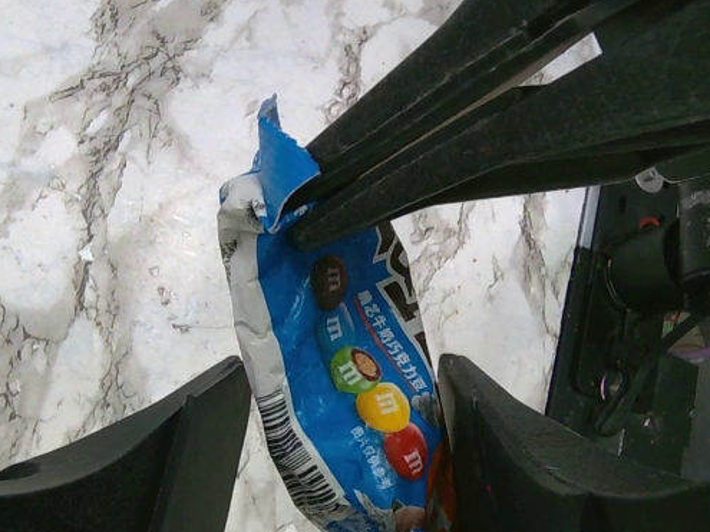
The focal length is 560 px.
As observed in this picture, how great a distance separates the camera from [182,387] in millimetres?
114

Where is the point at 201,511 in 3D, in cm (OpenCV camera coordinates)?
(-3.0, 4.7, 10.6)

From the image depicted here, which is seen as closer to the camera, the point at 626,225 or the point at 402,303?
the point at 402,303

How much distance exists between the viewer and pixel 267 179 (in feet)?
0.312

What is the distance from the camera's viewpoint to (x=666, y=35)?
0.068 metres

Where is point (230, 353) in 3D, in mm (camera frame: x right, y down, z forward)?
(-73, 51, 329)

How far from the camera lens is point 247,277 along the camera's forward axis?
10.3cm

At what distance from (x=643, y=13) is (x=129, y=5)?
0.364m

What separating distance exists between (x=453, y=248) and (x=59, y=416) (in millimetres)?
262

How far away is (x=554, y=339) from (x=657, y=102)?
14.01 inches

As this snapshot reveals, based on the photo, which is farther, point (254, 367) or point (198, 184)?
point (198, 184)

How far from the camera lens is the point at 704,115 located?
6.8cm

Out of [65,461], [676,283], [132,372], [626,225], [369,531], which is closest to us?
[65,461]

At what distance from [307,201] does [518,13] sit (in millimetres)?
43

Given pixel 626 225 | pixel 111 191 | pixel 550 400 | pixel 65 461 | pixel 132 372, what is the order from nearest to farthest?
pixel 65 461 → pixel 132 372 → pixel 111 191 → pixel 550 400 → pixel 626 225

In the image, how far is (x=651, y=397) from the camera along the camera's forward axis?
40.9 cm

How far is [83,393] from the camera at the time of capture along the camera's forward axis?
0.985 ft

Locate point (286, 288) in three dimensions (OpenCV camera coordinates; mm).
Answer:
(-13, 4, 107)

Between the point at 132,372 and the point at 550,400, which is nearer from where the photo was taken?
the point at 132,372

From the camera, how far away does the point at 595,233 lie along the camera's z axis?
1.411 ft

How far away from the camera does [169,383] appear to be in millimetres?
315

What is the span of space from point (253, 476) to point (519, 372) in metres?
0.193

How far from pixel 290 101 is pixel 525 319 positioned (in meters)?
0.222
